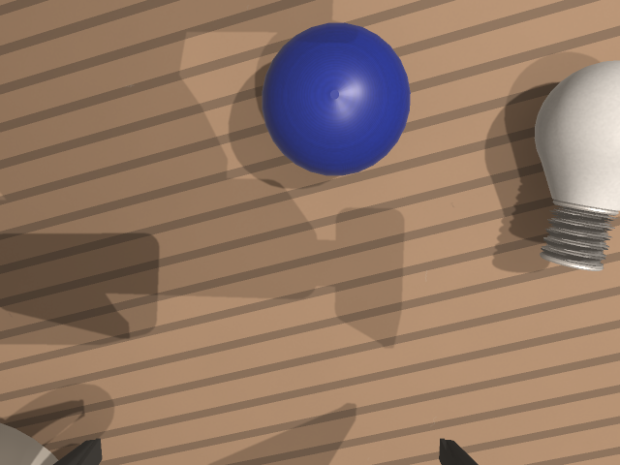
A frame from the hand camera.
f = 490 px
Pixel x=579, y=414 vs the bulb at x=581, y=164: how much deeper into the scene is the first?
4.1cm
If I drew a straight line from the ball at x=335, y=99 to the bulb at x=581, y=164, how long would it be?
6.5cm
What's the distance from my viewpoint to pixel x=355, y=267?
16.1cm
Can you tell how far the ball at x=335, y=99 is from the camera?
11.3cm
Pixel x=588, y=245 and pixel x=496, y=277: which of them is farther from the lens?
pixel x=496, y=277
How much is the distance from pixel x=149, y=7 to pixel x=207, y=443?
14.8cm
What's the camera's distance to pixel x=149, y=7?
15.0cm
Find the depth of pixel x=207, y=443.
17.5cm
